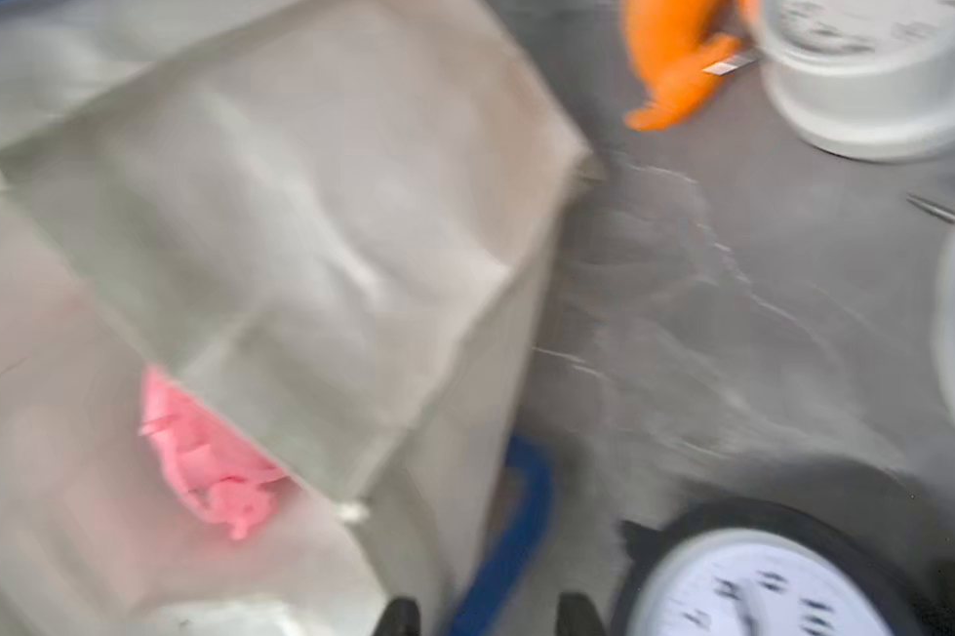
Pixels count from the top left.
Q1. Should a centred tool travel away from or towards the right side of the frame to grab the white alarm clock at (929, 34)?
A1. towards

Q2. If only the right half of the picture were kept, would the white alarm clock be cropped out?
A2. no

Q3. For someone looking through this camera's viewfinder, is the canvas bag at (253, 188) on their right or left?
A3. left

